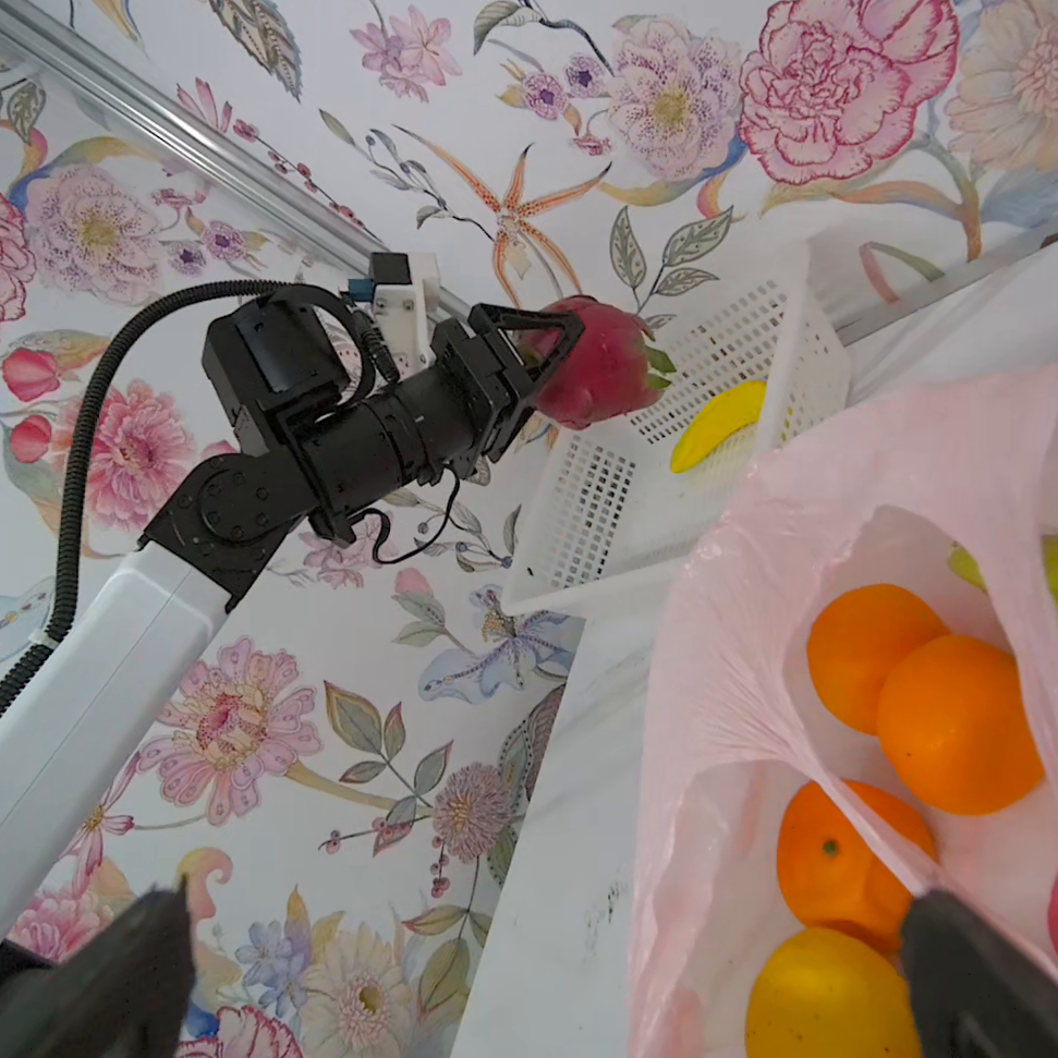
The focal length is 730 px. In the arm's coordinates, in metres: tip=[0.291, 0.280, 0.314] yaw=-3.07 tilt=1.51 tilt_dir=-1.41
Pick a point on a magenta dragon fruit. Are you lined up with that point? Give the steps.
Magenta dragon fruit: at (598, 367)
Spot straight below the gripper: right of the image
Error right in the image ~ -0.056 m
Error up in the image ~ 0.430 m
Image right, in the arm's axes = (cos(yaw), sin(yaw)) = (cos(-3.07), sin(-3.07)) = (-0.997, -0.072)
Image up, in the arm's axes = (-sin(yaw), cos(yaw)) = (0.072, -0.997)
Move = error right * image right + error up * image up = -0.056 * (-0.997, -0.072) + 0.430 * (0.072, -0.997) = (0.087, -0.425) m
Goal = tip + move = (0.291, 0.280) + (0.087, -0.425) = (0.378, -0.145) m
Distance to move = sqrt(0.087**2 + (-0.425)**2) = 0.434 m
Lined up (within 0.02 m)? 0.434 >= 0.02, so no
